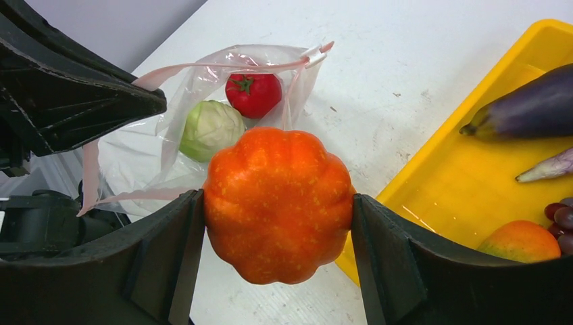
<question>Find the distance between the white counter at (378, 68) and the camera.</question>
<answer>Roughly 44.3 cm from the viewpoint.</answer>
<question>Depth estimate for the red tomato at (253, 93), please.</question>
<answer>41.9 cm or so.</answer>
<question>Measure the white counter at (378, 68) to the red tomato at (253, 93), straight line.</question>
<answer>Estimated: 19.4 cm.</answer>
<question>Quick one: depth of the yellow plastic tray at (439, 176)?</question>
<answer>Close to 36.3 cm.</answer>
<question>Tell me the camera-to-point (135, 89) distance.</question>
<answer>It's about 19.9 cm away.</answer>
